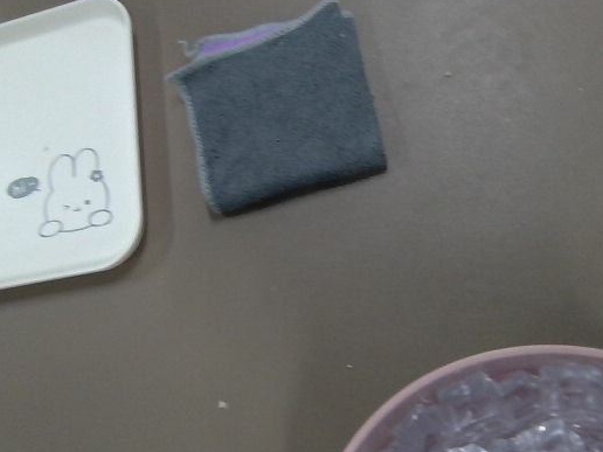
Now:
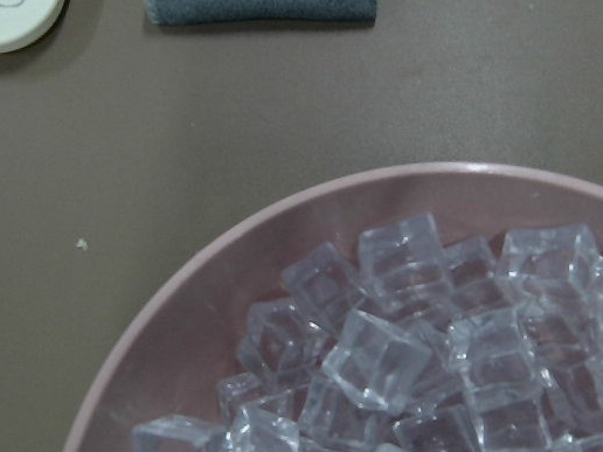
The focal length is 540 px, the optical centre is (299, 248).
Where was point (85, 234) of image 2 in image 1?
[223, 396]
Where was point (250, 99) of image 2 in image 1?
[309, 256]
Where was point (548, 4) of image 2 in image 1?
[522, 114]
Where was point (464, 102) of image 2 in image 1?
[476, 217]
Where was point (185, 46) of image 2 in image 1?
[246, 224]
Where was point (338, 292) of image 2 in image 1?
[430, 436]
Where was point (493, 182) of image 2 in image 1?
[518, 357]
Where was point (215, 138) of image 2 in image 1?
[292, 295]
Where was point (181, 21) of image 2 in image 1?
[238, 207]
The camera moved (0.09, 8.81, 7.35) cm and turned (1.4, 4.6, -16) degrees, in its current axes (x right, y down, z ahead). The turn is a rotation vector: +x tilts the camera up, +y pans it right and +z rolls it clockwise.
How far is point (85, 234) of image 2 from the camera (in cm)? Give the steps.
Same point in image 1: (223, 396)
Lens distortion: small
Without the rotation = (223, 396) rotated by (-1.4, -4.6, 16) degrees = (137, 379)
Shift in y = 379 - 234 = 145 px
Pixels from centre = 379 - 248 = 131 px
Depth = (focal length × move down - pixels from centre × move ahead) / shift = (540 × 8.81 - 131 × 7.35) / 145 = (4757.4 - 962.85) / 145 = 3794.55 / 145 = 26.2 cm
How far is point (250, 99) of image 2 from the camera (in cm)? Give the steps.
Same point in image 1: (309, 256)
Lens distortion: small
Without the rotation = (309, 256) rotated by (-1.4, -4.6, 16) degrees = (262, 265)
Shift in y = 265 - 99 = 166 px
Pixels from centre = 265 - 248 = 17 px
Depth = (focal length × move down - pixels from centre × move ahead) / shift = (540 × 8.81 - 17 × 7.35) / 166 = (4757.4 - 124.95) / 166 = 4632.45 / 166 = 27.9 cm
